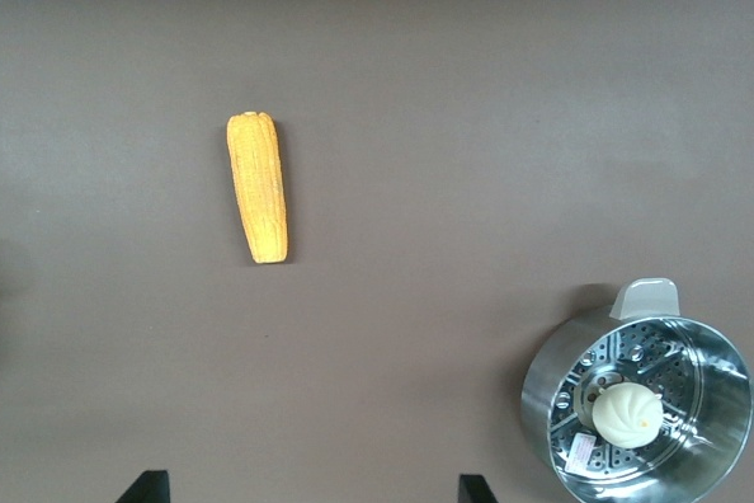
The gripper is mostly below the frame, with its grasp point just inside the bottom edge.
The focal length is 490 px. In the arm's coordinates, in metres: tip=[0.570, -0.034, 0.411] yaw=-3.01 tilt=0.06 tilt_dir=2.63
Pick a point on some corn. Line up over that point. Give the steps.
Corn: at (250, 130)
Going straight down, the gripper lands at: (320, 304)
Error right in the image ≈ -0.065 m
Error up in the image ≈ 0.185 m
Image right, in the arm's axes = (cos(yaw), sin(yaw)) = (cos(-3.01), sin(-3.01)) = (-0.991, -0.131)
Image up, in the arm's axes = (-sin(yaw), cos(yaw)) = (0.131, -0.991)
Move = error right · image right + error up · image up = -0.065 · (-0.991, -0.131) + 0.185 · (0.131, -0.991) = (0.089, -0.175) m
New position = tip + move = (0.570, -0.034) + (0.089, -0.175) = (0.659, -0.209) m
Length of the move = √(0.089² + (-0.175)²) = 0.196 m
Already lined up (within 0.02 m)? 0.196 ≥ 0.02, so no
